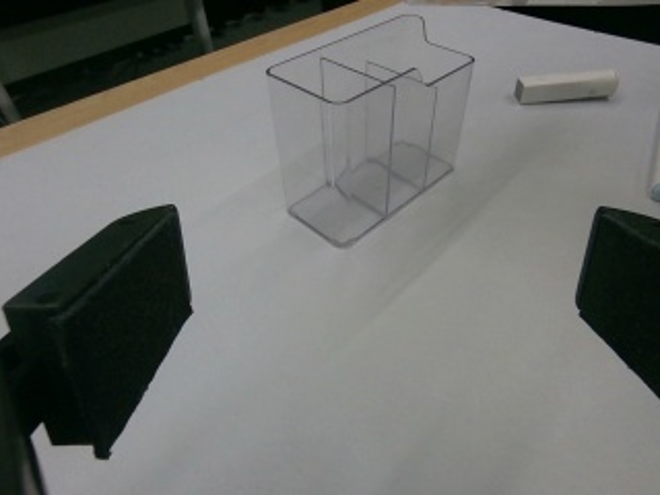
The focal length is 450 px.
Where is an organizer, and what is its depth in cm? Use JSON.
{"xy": [368, 93], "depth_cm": 23.0}
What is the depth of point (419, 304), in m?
0.260
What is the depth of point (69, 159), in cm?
37.2
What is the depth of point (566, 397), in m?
0.218
